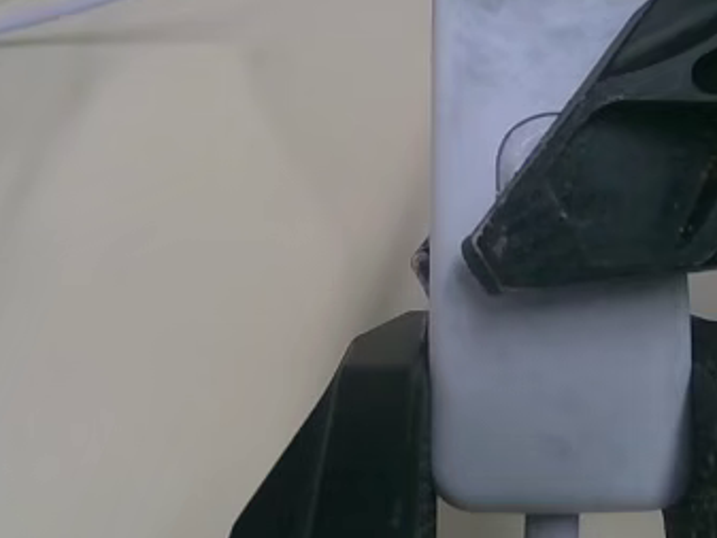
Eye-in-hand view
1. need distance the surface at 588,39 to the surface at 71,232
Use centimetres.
My estimate is 20.1 cm.
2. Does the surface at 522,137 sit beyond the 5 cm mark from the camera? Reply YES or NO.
YES
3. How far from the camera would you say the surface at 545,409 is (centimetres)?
7.4 cm from the camera.
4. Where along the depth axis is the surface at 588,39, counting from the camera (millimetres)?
79 mm.
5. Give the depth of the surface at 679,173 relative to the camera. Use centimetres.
Maybe 6.6 cm.
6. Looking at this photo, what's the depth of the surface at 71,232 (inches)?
Maybe 9.9 in.
